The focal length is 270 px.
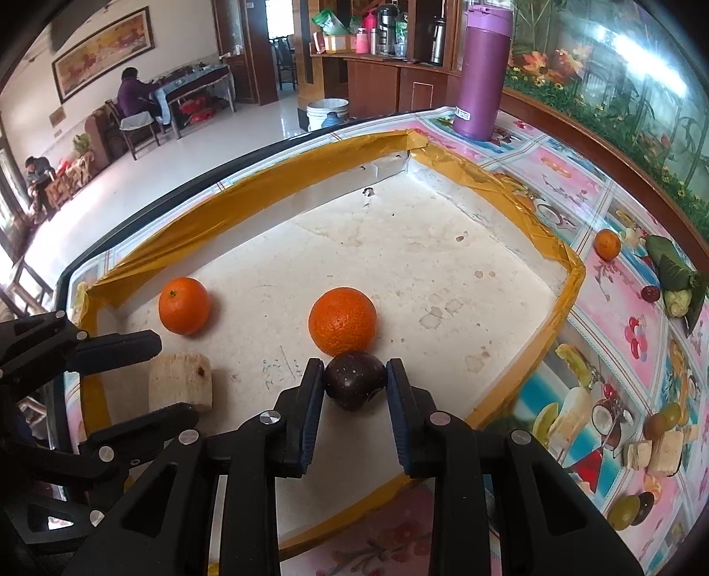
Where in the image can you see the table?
[621,284]

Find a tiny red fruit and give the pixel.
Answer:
(650, 293)

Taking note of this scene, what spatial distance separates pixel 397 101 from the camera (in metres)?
1.12

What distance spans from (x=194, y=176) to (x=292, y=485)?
236.6 centimetres

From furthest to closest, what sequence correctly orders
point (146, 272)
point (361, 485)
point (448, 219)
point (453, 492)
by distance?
1. point (448, 219)
2. point (146, 272)
3. point (361, 485)
4. point (453, 492)

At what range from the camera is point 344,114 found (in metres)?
1.45

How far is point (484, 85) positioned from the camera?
0.25m

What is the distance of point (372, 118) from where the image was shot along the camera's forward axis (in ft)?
1.06

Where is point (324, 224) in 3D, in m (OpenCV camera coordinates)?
(-0.021, -0.054, 0.200)

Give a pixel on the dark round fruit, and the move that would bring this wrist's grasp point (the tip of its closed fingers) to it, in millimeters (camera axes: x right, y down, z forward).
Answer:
(353, 380), offset (-1, -2, -21)

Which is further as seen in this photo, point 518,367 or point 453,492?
point 518,367

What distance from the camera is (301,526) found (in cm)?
9.2

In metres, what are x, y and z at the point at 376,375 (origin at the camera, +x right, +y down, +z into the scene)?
(0.010, 0.033, 0.111)

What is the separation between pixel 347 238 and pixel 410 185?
0.09 metres

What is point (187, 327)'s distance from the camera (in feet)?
0.45

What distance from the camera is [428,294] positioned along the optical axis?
165mm

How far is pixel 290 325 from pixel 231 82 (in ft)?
12.90

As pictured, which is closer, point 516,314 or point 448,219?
point 516,314

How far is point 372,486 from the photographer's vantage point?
4.13 inches

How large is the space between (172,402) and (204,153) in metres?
2.74
